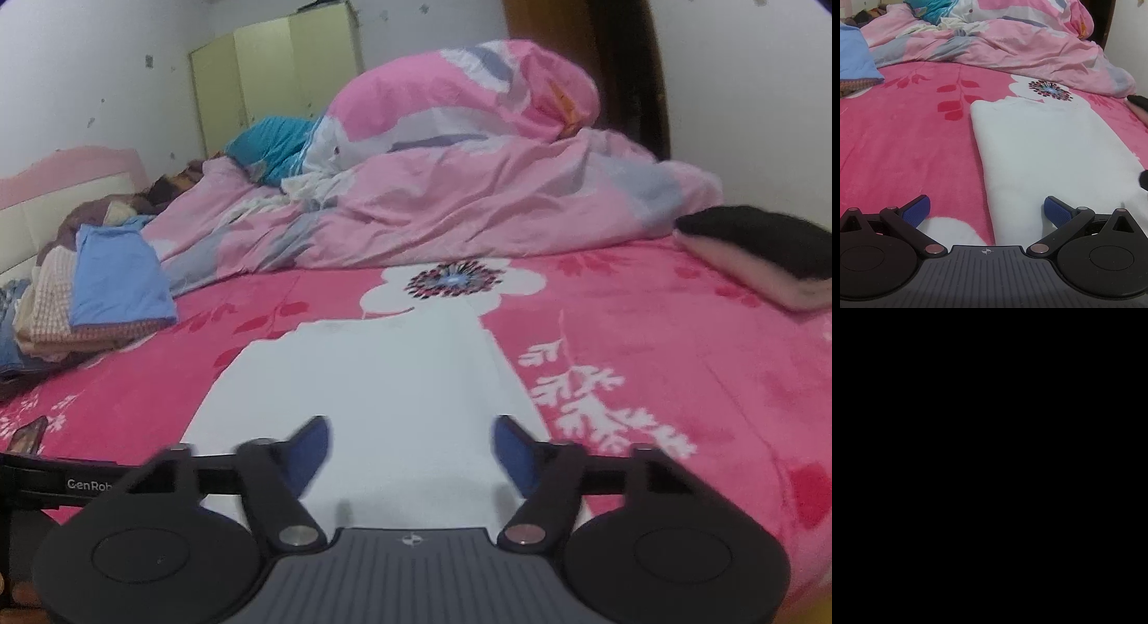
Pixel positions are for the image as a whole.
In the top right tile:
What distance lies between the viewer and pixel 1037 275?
0.158 ft

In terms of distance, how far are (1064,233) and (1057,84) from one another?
546 millimetres

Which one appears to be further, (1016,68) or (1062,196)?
(1016,68)

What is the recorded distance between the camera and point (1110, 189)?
171mm

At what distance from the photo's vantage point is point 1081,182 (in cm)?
17.3

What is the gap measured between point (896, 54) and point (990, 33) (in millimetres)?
348

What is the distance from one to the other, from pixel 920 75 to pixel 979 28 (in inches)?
12.82

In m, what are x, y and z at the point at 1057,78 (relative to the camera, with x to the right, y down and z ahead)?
(0.211, -0.247, 0.521)

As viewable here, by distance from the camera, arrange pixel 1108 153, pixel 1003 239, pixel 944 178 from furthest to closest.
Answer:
1. pixel 1108 153
2. pixel 944 178
3. pixel 1003 239

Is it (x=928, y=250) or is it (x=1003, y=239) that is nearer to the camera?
(x=928, y=250)

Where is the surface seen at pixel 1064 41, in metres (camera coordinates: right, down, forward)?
(0.271, -0.426, 0.540)

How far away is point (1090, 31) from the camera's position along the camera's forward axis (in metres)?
0.765

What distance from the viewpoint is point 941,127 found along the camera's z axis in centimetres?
26.5

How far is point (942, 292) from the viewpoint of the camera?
0.040 meters

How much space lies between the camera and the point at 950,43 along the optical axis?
53.3cm

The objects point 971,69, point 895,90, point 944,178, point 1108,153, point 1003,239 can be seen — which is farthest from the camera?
point 971,69

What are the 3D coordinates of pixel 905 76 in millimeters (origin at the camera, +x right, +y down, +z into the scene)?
(-249, -223, 428)

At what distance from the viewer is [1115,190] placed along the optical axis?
0.169 metres

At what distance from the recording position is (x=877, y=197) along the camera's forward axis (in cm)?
15.6

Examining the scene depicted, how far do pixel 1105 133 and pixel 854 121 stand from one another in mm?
438

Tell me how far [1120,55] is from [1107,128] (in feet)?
6.150

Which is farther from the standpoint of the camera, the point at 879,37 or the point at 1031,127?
the point at 879,37

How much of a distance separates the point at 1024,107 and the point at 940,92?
0.194 metres
